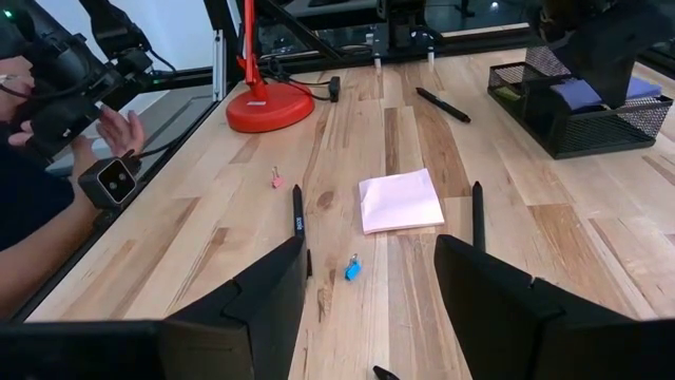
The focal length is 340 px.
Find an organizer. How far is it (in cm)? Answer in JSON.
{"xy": [594, 130], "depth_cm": 36.2}
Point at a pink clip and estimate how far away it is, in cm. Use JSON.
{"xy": [277, 181], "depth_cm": 41.7}
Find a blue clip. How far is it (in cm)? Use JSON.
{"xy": [352, 269], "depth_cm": 28.9}
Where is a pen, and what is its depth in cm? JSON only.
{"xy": [425, 94], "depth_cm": 55.1}
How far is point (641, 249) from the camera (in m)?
0.272
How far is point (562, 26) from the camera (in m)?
0.328
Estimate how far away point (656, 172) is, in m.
0.341
